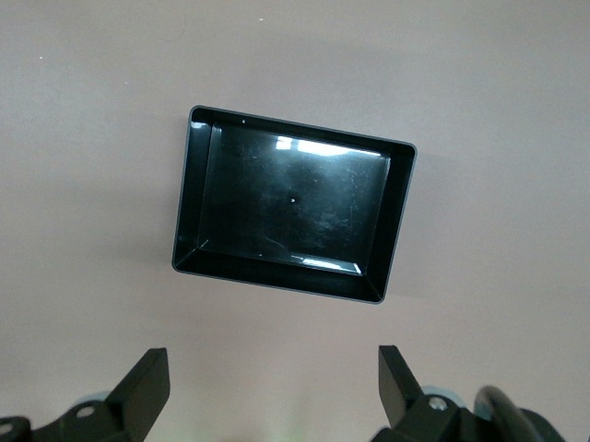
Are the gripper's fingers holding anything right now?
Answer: No, nothing is between them.
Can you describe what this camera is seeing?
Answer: A shiny black rectangular tray sits slightly tilted on a plain, pale surface, with bright reflections and faint scratches inside it. Two dark gripper fingers reach in from the bottom corners of the view, and part of a black cable shows at the lower right.
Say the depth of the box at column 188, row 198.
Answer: About 21.8 inches from the camera.
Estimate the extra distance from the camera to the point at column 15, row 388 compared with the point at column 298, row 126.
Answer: Approximately 6.3 inches.
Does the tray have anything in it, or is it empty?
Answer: The tray is empty.
